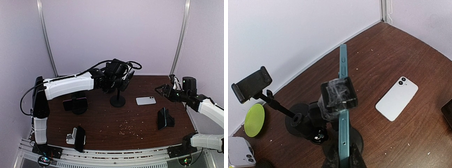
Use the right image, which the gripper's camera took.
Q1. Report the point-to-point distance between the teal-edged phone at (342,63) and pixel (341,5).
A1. 43.6 cm

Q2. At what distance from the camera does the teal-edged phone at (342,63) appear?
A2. 11.6 cm

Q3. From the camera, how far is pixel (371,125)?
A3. 30.8 cm

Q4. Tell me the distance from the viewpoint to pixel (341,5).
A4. 41.4 cm

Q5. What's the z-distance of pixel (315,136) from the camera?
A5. 13.4 cm

